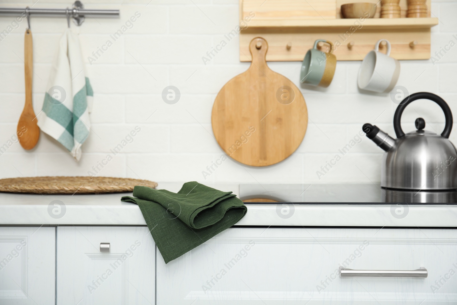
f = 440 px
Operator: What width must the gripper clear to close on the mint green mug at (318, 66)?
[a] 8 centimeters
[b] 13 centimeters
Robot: [a] 8 centimeters
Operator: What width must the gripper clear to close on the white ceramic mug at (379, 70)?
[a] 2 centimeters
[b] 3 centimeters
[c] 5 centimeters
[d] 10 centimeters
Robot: [d] 10 centimeters
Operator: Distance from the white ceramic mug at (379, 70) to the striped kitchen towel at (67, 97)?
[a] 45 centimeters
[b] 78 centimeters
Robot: [b] 78 centimeters
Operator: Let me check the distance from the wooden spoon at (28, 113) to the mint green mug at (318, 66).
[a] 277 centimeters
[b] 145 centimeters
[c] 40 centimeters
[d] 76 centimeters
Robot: [d] 76 centimeters
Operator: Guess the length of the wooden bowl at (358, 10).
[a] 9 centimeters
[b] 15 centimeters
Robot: [a] 9 centimeters
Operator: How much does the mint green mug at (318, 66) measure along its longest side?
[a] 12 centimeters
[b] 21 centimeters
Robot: [a] 12 centimeters
